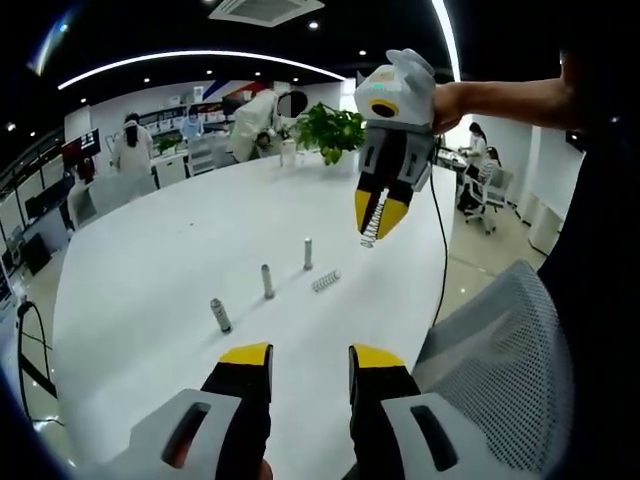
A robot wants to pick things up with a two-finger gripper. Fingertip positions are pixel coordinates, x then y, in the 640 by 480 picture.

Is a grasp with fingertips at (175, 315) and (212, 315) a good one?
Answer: No

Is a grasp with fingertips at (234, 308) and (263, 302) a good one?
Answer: No

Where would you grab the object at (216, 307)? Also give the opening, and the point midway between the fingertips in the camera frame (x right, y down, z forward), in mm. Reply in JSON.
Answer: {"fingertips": [[209, 323], [234, 312]], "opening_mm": 37, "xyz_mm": [-119, 87, 243]}

